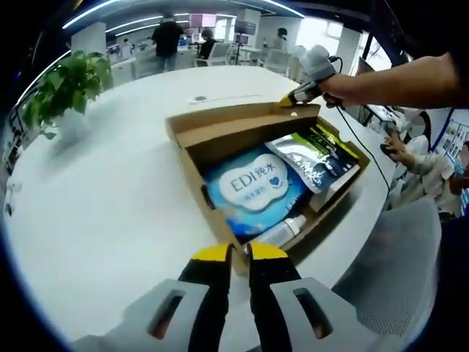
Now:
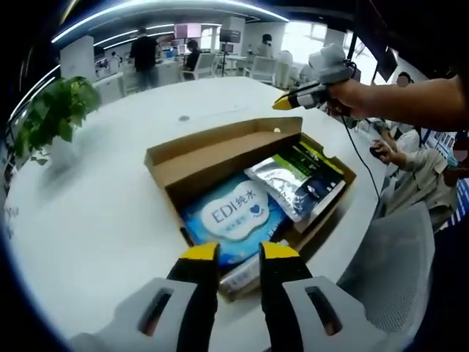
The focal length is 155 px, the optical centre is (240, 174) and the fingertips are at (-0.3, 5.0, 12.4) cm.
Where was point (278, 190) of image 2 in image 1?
[297, 164]
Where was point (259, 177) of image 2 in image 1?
[279, 151]
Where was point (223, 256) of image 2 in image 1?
[240, 226]
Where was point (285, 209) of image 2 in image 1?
[305, 181]
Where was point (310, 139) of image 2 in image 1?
[326, 123]
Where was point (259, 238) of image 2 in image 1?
[277, 210]
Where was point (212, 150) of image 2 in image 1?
[230, 126]
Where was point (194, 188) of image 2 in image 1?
[214, 156]
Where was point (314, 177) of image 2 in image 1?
[331, 156]
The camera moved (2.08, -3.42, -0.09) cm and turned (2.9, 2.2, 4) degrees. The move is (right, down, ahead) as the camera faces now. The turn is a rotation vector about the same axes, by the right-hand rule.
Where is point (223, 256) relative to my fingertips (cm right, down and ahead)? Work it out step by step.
Same point in image 1: (240, 226)
Lens distortion: too large to triangulate
Estimated depth ≈ 18.4 cm
Right of the camera ≈ -2.3 cm
Down from the camera ≈ 10.8 cm
From the fingertips = (right, down, depth) − fingertips = (-2.3, 10.8, 18.4) − (-0.3, 5.0, 12.4) = (-2.0, 5.8, 6.0) cm
Between the fingers? no
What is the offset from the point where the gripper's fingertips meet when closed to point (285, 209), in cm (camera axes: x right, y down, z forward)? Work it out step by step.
Same point in image 1: (305, 181)
Lens distortion: small
Without the rotation = (305, 181) rotated by (-2.9, -2.2, -4) degrees = (299, 184)
Shift in y = 184 − 209 = -25 px
Pixels from centre = 184 − 174 = 10 px
Depth = (focal length × move down − pixels from centre × move ahead) / shift = (155 × (-3.42) − 10 × (-0.09)) / (-25) = (-530.1 − (-0.9)) / (-25) = -529.2 / (-25) = 21.2 cm
Right of the camera ≈ 6.5 cm
Down from the camera ≈ 4.9 cm
From the fingertips = (right, down, depth) − fingertips = (6.5, 4.9, 21.2) − (-0.3, 5.0, 12.4) = (6.8, -0.1, 8.8) cm
Between the fingers? no
